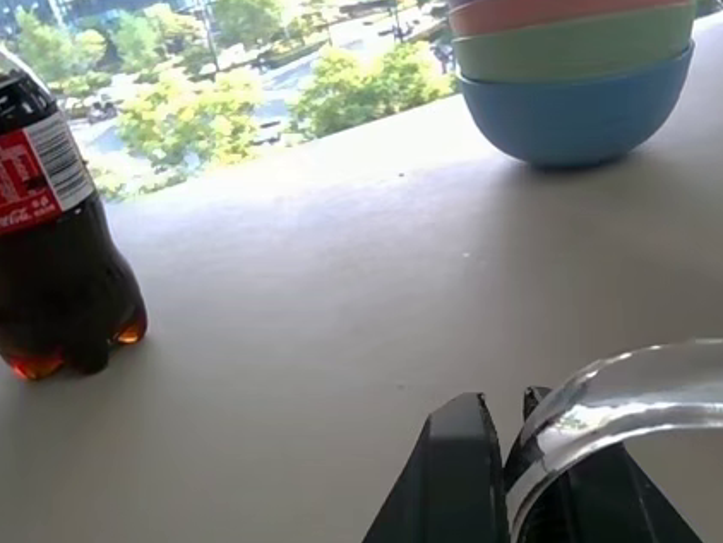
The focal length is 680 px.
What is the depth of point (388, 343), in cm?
25.8
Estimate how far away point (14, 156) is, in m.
0.229
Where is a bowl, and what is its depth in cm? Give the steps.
Location: (562, 125)
Endpoints: (478, 127), (678, 100)
Apparent size = √((678 - 478)² + (127 - 100)²) = 202 px
Physical size ≈ 11.4 cm
Distance from the camera = focal length × physical size / apparent size = 680 × 11.4 / 202 = 38.4 cm
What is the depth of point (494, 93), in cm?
37.9
